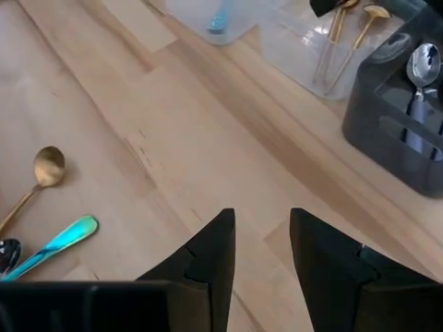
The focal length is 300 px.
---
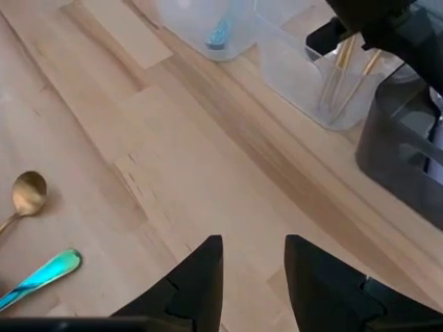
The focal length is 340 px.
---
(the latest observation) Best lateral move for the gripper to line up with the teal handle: left.
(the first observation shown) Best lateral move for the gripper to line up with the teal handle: left.
